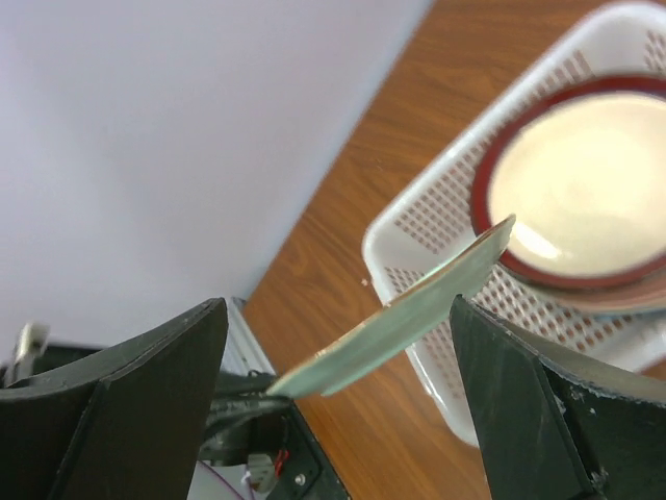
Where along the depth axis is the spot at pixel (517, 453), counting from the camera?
about 9.3 centimeters
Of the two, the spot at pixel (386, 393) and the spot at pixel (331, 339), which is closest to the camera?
the spot at pixel (386, 393)
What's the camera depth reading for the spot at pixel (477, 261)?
about 19.3 centimeters
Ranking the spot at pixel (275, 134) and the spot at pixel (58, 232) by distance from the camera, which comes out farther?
the spot at pixel (275, 134)
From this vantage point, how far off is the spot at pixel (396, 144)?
about 64.4 centimeters
